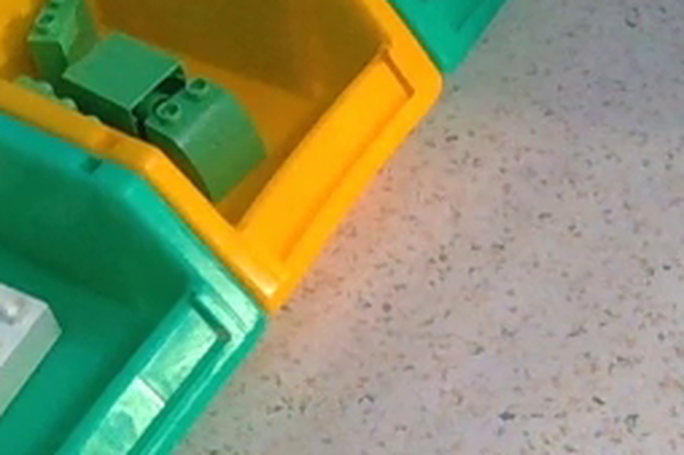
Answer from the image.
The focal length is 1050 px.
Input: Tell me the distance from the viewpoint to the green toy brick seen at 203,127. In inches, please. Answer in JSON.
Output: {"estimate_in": 16}
